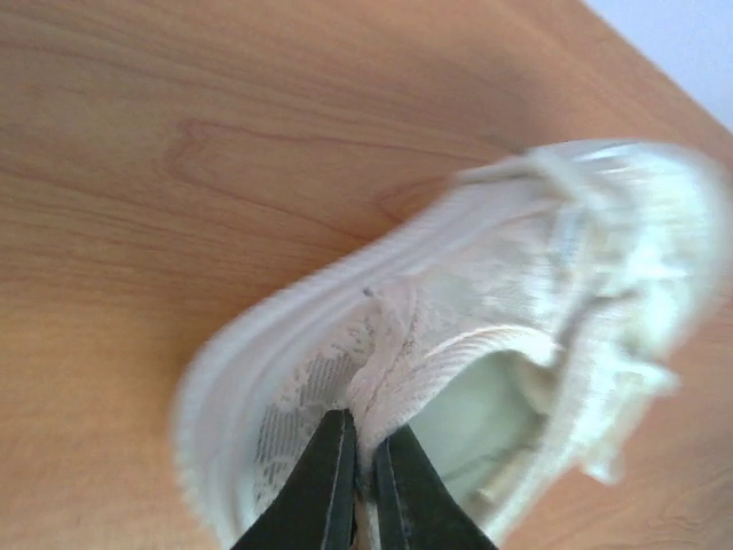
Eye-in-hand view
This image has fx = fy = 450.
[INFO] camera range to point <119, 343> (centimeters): 14.4
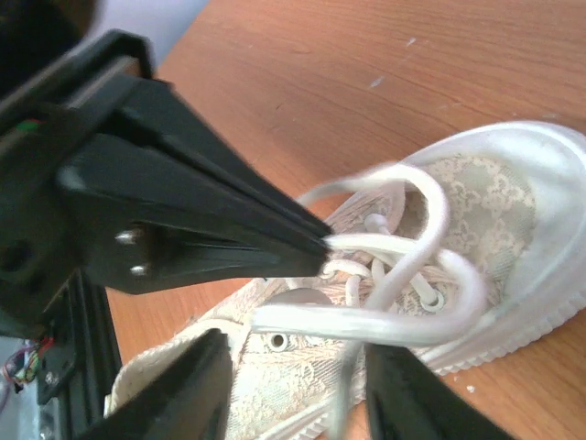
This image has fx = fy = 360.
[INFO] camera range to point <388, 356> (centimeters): 7.2
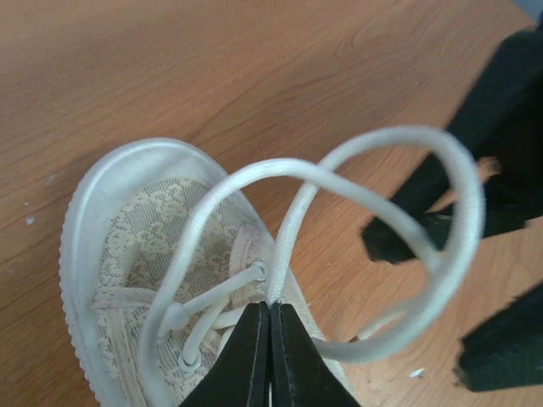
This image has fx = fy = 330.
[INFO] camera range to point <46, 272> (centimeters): 16.3
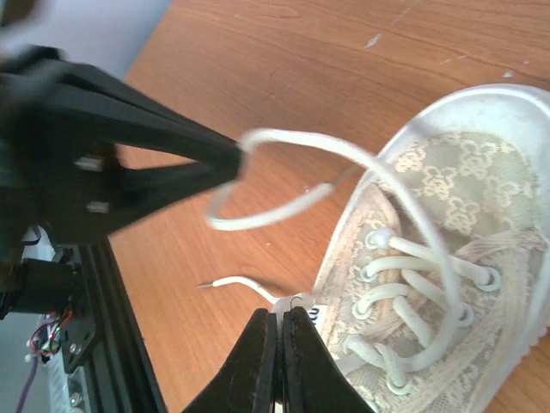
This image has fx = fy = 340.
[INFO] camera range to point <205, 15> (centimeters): 44.3
